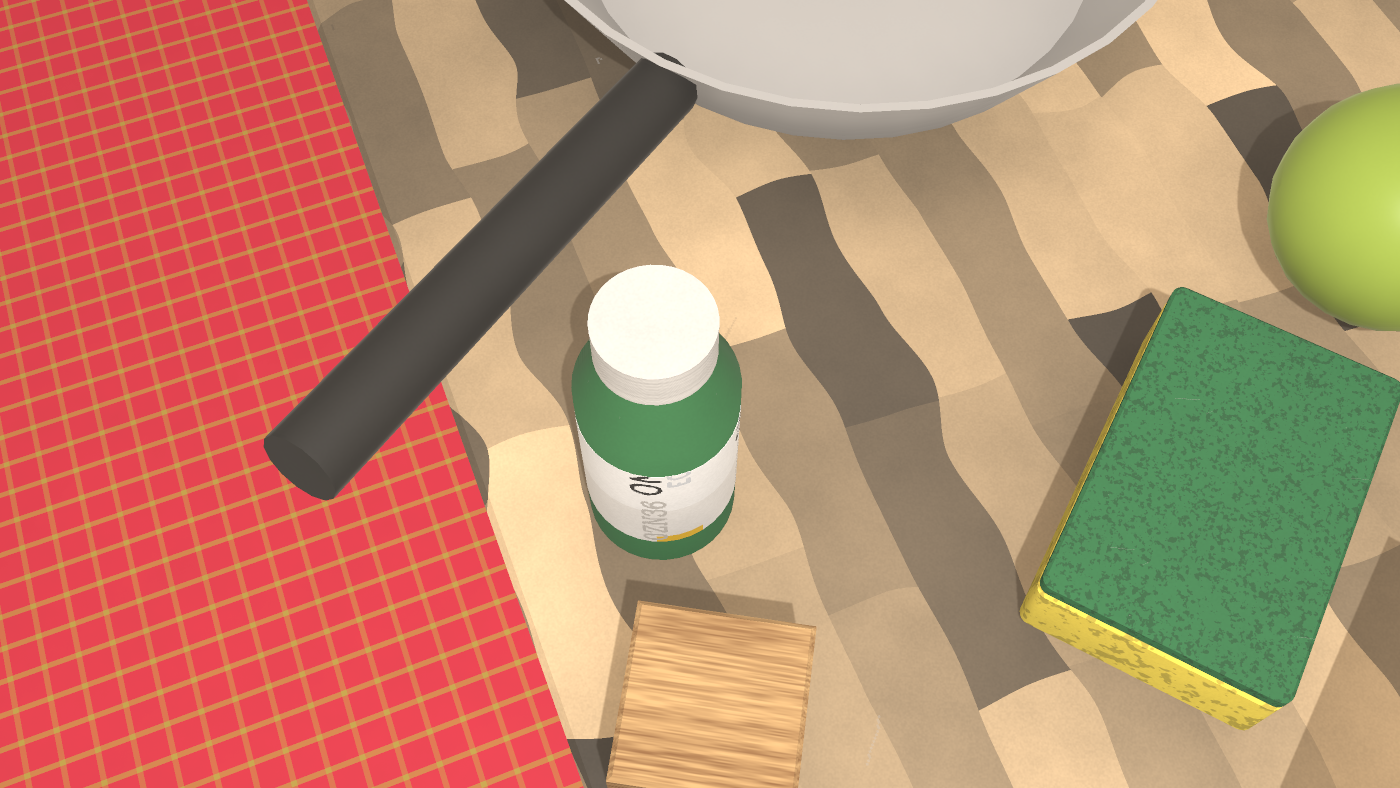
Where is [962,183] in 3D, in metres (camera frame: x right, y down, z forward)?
(0.086, -0.069, 0.453)

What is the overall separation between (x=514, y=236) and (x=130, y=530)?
37.65 inches

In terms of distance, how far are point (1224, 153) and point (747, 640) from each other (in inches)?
9.71

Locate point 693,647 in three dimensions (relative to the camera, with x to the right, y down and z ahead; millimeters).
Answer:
(-2, 62, 337)

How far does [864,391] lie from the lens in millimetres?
419

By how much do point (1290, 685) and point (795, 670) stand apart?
125 mm

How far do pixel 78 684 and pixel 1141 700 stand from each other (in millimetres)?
1006

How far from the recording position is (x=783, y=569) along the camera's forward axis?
393 mm

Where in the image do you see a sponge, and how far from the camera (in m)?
[1216, 510], 0.368 m

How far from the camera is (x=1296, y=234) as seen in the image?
401 mm

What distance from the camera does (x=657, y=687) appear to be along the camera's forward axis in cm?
33.3

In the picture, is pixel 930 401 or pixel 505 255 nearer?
pixel 505 255

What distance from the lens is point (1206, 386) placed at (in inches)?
15.12

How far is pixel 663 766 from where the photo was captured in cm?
32.4

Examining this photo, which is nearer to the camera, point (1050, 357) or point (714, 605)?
point (714, 605)

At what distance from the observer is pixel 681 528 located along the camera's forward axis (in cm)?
37.4

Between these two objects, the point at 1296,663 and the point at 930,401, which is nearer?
the point at 1296,663

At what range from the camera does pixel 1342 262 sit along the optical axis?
15.38 inches
